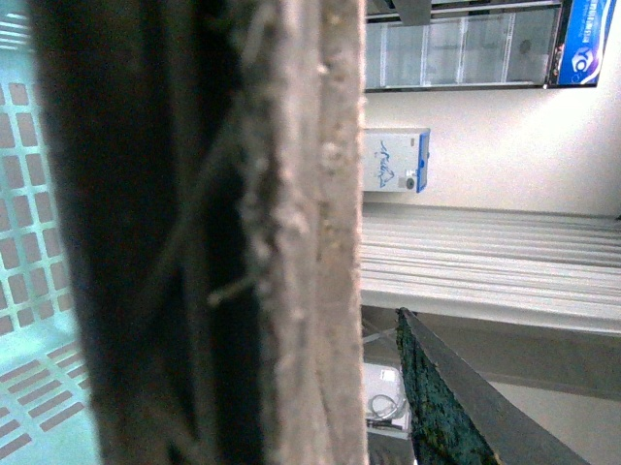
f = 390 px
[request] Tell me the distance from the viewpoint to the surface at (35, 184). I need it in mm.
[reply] Estimated at 270mm.
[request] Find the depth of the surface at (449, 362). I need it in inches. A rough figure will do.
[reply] 3in or so.
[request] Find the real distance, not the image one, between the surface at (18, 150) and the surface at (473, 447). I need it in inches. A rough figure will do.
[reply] It's about 12in.
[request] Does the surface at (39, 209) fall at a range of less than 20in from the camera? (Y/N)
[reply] Y.
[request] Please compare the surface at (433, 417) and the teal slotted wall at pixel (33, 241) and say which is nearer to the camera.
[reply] That would be the surface at (433, 417).
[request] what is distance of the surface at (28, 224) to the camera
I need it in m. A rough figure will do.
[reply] The depth is 0.27m.
